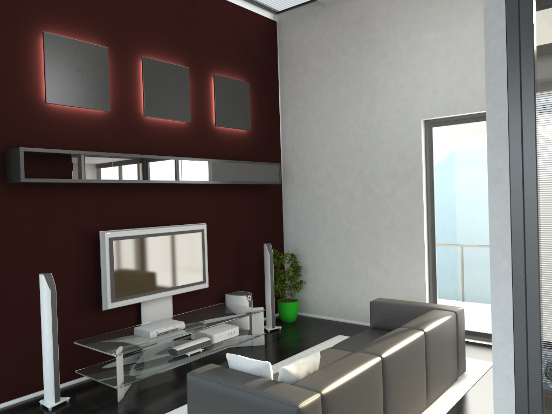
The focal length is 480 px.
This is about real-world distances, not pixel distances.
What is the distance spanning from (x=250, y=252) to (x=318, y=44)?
124 inches

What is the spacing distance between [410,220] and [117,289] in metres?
3.62

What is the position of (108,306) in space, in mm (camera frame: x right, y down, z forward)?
(-1704, 1015, 4852)

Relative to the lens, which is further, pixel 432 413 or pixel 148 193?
pixel 148 193

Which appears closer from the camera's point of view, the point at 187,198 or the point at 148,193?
the point at 148,193

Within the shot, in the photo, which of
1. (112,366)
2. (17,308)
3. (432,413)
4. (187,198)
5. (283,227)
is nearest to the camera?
(432,413)

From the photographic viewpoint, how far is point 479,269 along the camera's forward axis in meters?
5.69

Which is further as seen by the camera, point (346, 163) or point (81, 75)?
point (346, 163)

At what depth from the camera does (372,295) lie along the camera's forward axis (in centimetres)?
648

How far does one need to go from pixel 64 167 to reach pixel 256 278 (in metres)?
3.18

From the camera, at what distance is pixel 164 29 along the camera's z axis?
18.7ft

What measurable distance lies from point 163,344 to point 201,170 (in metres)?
2.07

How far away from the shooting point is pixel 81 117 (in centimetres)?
487

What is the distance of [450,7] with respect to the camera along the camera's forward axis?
5.70m

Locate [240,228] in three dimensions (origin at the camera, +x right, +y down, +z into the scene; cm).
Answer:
(-49, 30, 667)

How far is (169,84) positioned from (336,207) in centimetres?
280

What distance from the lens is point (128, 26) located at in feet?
17.4

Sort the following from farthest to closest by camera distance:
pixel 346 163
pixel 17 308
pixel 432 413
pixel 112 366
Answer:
pixel 346 163 → pixel 112 366 → pixel 17 308 → pixel 432 413

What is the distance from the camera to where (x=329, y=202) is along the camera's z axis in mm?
6867

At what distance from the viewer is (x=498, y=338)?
1191 millimetres

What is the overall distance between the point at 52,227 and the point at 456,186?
14.9 feet

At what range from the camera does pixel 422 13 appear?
19.4 feet

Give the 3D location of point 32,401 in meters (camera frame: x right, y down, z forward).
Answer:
(-2.21, 1.77, 4.34)
